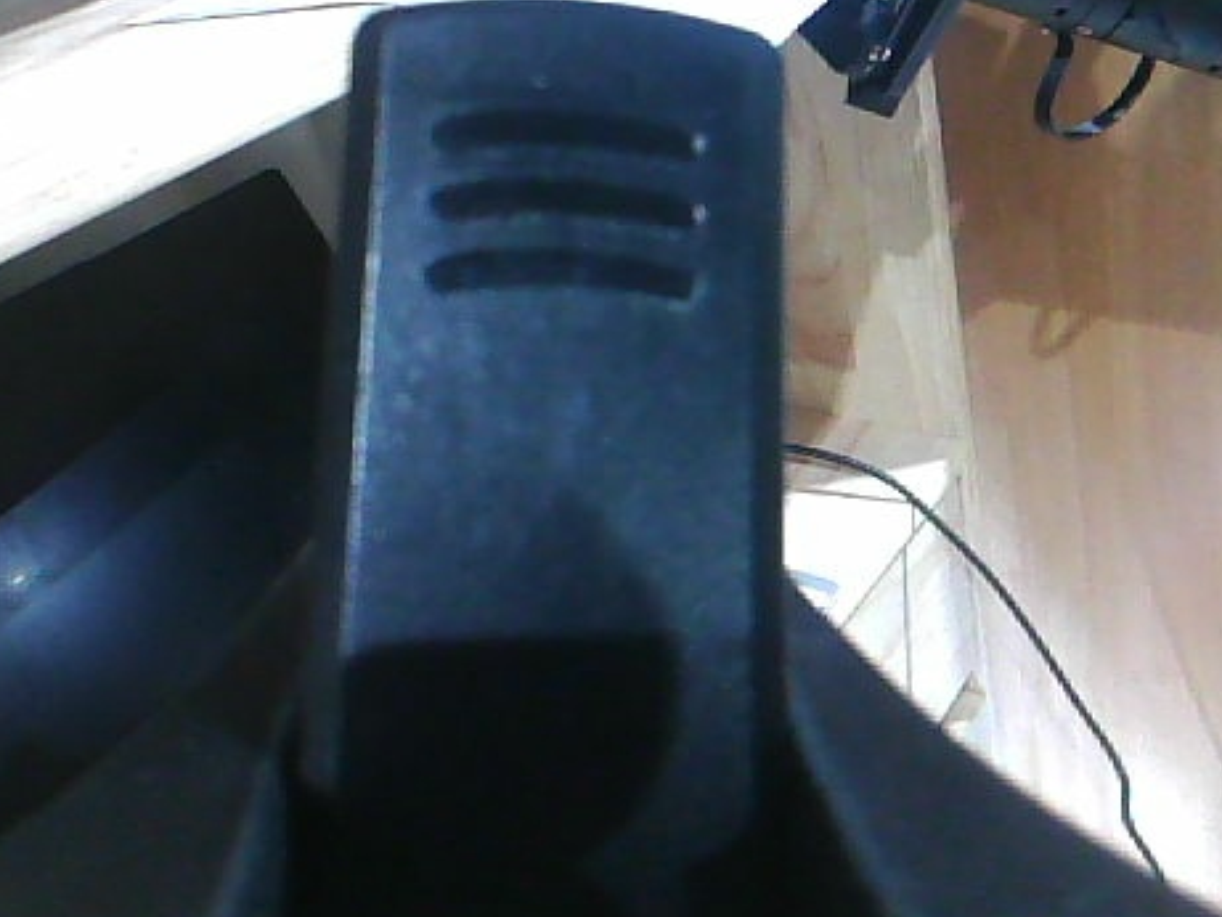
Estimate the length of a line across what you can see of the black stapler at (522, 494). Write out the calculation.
Physical size ~ 3.0 cm
Endpoints: (328, 492), (781, 499)
Apparent size = sqrt((781 - 328)**2 + (499 - 492)**2) = 453 px
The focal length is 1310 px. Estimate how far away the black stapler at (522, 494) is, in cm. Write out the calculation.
Depth = focal length * physical size / apparent size = 1310 * 3.0 / 453 = 8.7 cm
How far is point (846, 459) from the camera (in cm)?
70.1
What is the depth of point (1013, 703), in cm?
82.4
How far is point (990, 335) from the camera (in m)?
0.75
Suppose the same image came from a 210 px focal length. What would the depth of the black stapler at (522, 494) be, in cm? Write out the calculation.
Depth = focal length * physical size / apparent size = 210 * 3.0 / 453 = 1.4 cm
